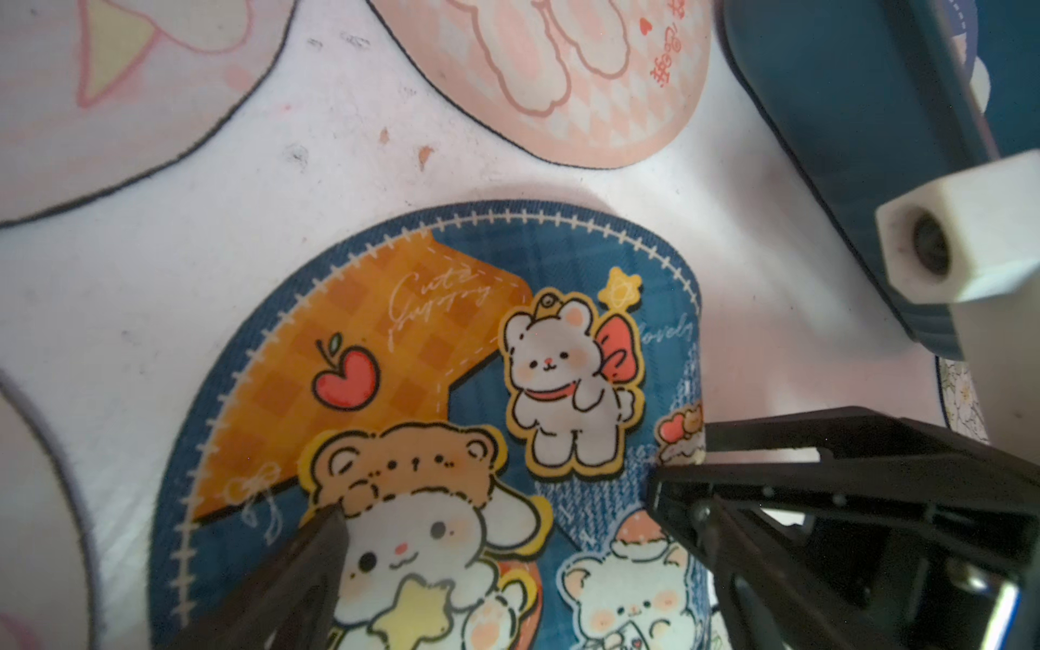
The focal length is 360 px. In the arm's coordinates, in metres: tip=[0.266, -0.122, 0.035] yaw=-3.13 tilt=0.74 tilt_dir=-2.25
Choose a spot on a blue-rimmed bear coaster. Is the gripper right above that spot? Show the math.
Blue-rimmed bear coaster: at (456, 384)
Where the gripper would land: (486, 496)
Gap right in the image ≈ -0.010 m
Gap up in the image ≈ 0.033 m
Image right, in the arm's axes = (cos(yaw), sin(yaw)) = (cos(-3.13), sin(-3.13)) = (-1.000, -0.012)
Image up, in the arm's axes = (-sin(yaw), cos(yaw)) = (0.012, -1.000)
Move = gap right × image right + gap up × image up = -0.010 × (-1.000, -0.012) + 0.033 × (0.012, -1.000) = (0.010, -0.033) m
New position = tip + move = (0.266, -0.122) + (0.010, -0.033) = (0.276, -0.155) m
Distance to move = √(0.010² + (-0.033)²) = 0.034 m
Lined up (within 0.02 m)? 0.034 ≥ 0.02, so no
